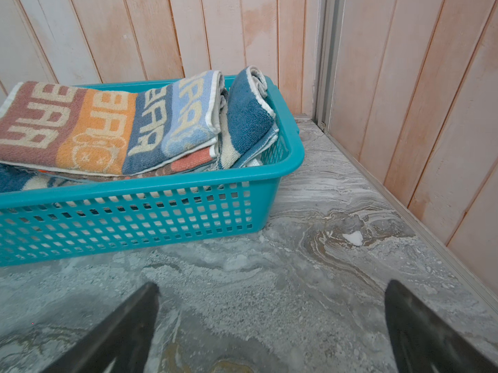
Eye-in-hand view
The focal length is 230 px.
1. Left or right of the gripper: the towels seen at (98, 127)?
Should be left.
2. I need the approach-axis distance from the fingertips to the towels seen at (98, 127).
Looks like 22.3 centimeters.
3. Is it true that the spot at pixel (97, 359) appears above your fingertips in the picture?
No.
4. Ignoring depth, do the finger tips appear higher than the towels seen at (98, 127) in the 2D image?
No.
